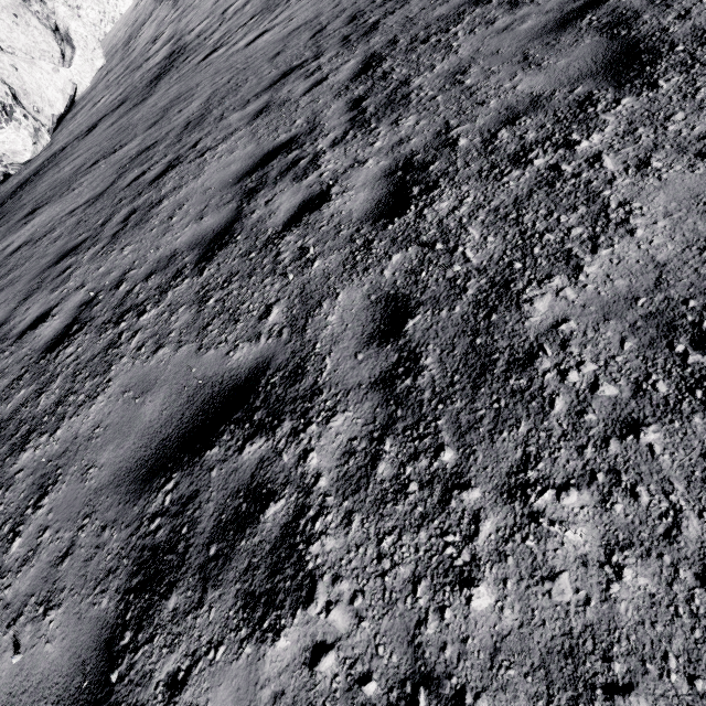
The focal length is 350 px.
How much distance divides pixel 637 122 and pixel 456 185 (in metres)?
1.23

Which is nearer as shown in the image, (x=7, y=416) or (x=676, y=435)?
(x=676, y=435)

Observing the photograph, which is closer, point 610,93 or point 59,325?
point 610,93

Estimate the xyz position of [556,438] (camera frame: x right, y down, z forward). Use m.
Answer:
(0.87, 0.37, 1.51)

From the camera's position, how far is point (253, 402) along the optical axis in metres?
2.33

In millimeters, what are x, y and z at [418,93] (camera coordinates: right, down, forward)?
(795, -3145, 4273)

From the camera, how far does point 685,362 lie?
1482mm

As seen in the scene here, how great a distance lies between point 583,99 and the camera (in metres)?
2.86

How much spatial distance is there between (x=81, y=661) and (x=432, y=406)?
7.17 feet

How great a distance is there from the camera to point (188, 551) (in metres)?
1.89

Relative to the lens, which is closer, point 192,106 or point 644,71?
point 644,71

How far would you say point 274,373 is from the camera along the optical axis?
2414mm

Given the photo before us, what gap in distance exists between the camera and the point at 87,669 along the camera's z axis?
174cm

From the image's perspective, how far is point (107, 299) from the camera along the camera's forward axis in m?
4.27

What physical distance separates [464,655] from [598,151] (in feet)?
9.91

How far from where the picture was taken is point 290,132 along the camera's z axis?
17.1 feet

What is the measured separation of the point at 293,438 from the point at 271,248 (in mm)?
2107

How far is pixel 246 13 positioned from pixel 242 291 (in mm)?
18723

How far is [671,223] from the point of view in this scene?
1889 mm

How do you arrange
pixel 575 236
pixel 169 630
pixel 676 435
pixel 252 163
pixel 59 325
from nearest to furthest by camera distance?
pixel 676 435 → pixel 169 630 → pixel 575 236 → pixel 59 325 → pixel 252 163

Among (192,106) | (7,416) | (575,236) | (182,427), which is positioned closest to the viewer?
(575,236)

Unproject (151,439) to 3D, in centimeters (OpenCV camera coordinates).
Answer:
(-143, 62, 251)

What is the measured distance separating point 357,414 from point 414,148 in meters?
2.89
